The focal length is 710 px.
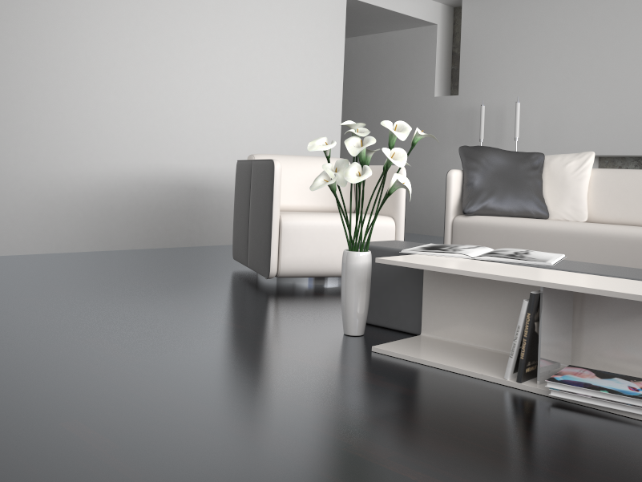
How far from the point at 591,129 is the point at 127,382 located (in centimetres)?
531

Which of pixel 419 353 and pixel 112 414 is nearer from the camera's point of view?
pixel 112 414

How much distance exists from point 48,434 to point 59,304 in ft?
5.03

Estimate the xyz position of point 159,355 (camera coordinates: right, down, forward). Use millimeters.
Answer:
(-507, 355, 2283)

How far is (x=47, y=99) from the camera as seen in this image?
181 inches

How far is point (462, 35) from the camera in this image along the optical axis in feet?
23.4

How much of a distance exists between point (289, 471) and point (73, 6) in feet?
13.4

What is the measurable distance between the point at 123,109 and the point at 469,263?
11.1ft

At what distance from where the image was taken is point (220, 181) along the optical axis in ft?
18.4

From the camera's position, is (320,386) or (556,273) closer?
(320,386)

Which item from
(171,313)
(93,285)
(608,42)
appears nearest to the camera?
(171,313)

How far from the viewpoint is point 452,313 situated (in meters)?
2.53

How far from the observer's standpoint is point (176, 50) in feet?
17.1

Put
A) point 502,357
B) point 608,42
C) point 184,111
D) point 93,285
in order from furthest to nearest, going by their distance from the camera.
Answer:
point 608,42
point 184,111
point 93,285
point 502,357

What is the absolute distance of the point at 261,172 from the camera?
12.3 feet

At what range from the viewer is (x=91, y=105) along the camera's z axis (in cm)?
480

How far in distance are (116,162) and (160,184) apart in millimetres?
390

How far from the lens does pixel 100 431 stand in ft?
5.34

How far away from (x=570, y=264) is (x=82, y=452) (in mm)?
1674

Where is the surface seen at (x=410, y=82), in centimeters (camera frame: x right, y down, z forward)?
(99, -175, 763)

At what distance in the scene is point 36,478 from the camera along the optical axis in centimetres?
139

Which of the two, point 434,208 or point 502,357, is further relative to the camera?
point 434,208

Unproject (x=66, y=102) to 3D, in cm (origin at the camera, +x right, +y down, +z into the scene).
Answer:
(-170, -92, 468)
